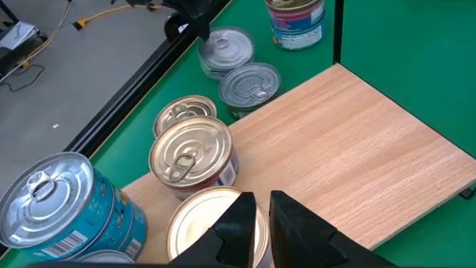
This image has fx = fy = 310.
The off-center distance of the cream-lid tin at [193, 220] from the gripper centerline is 4.0 cm left.
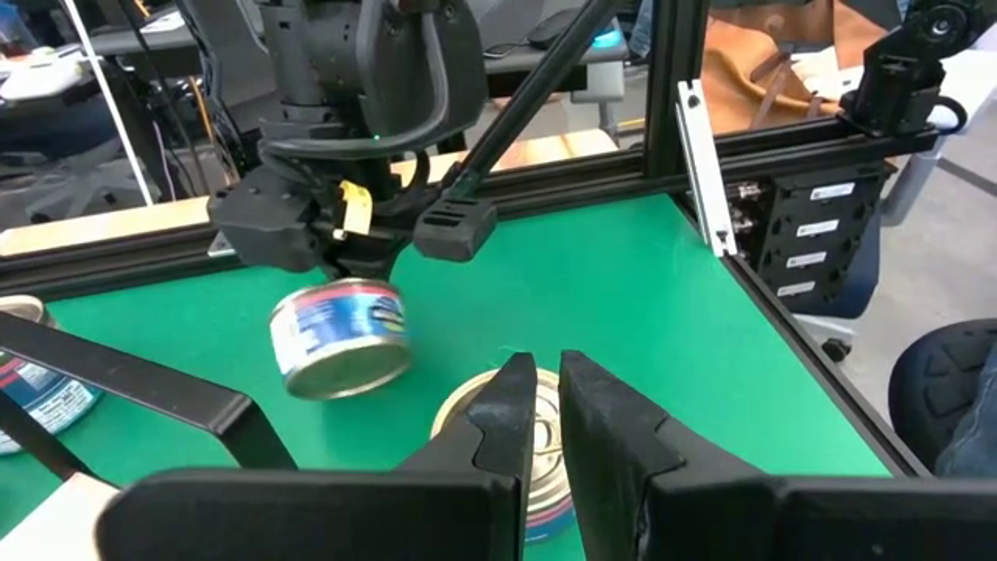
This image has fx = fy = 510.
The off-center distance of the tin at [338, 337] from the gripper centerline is 10.3 cm left.
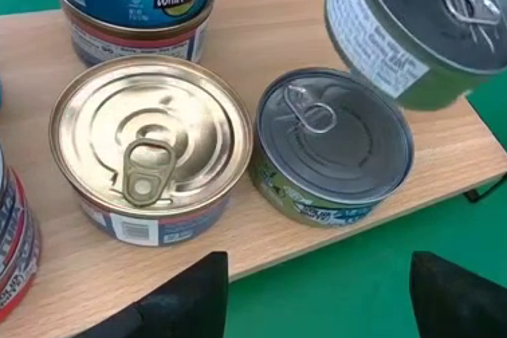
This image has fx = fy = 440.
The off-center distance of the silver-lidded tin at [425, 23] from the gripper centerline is 5.2 cm right.
